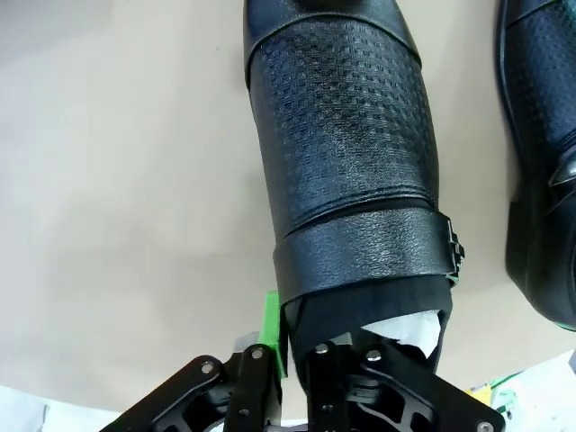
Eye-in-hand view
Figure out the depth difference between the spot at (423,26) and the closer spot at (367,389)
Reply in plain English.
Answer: Taking the spot at (367,389) as the reference, the spot at (423,26) is farther away by 5.8 cm.
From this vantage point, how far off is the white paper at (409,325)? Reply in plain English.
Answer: The white paper at (409,325) appears at a camera distance of 9.9 cm.
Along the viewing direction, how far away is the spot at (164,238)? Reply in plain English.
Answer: The distance between the lens and the spot at (164,238) is 18.7 cm.
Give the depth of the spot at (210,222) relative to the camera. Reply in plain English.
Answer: The spot at (210,222) appears at a camera distance of 18.5 cm.
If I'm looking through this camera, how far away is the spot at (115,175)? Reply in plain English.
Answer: In camera coordinates, the spot at (115,175) has a depth of 17.1 cm.
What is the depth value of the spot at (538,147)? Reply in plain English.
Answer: As far as I can tell, the spot at (538,147) is 14.3 cm from the camera.
